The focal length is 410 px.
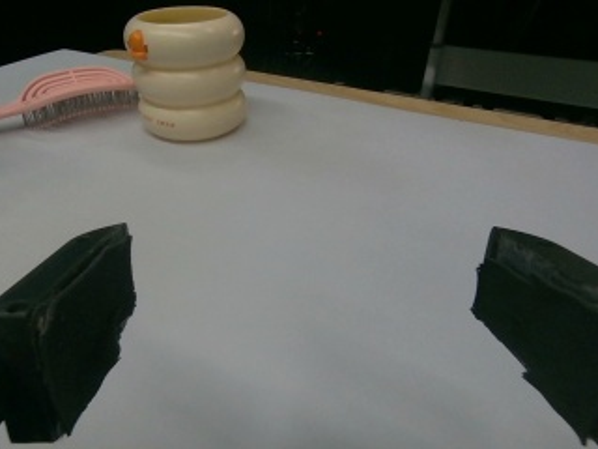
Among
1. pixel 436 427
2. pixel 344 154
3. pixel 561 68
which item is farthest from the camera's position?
pixel 561 68

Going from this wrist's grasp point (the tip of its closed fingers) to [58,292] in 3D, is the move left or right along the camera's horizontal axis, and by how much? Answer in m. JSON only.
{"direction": "left", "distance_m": 0.038}

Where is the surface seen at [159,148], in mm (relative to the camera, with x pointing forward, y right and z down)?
(351, -124, -67)

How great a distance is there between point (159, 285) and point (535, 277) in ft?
0.63

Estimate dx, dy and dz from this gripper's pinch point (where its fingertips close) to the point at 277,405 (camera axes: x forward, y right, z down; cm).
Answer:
(5.9, -0.8, 6.8)

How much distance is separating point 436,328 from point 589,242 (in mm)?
133

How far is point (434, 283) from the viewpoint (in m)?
0.23

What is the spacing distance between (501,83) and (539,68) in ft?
0.40

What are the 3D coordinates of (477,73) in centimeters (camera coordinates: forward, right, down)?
(161.3, 67.8, -57.6)

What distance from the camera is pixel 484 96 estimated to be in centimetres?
165.2

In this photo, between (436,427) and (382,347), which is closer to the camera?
(436,427)

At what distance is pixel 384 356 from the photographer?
195 mm

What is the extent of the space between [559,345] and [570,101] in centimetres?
181.0

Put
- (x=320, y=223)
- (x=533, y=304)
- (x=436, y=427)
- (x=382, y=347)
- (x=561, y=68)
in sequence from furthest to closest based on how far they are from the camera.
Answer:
(x=561, y=68), (x=320, y=223), (x=382, y=347), (x=436, y=427), (x=533, y=304)

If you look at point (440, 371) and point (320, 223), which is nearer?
point (440, 371)

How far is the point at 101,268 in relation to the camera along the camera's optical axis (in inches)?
2.95

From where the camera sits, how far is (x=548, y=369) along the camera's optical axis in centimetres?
7.6

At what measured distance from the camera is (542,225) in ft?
0.92

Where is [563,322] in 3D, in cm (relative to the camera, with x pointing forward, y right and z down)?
(7.2, 4.4, 1.6)

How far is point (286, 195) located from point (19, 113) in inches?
10.90

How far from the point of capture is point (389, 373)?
0.616ft

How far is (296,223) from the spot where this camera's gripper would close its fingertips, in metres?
0.16

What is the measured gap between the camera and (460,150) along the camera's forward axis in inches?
14.37

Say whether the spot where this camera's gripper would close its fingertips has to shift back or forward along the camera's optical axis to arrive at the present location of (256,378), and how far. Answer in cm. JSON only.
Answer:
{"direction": "forward", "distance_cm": 6.9}

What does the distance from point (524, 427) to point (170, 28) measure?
330mm

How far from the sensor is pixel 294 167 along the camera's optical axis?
1.092ft

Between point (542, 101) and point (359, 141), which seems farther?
point (542, 101)
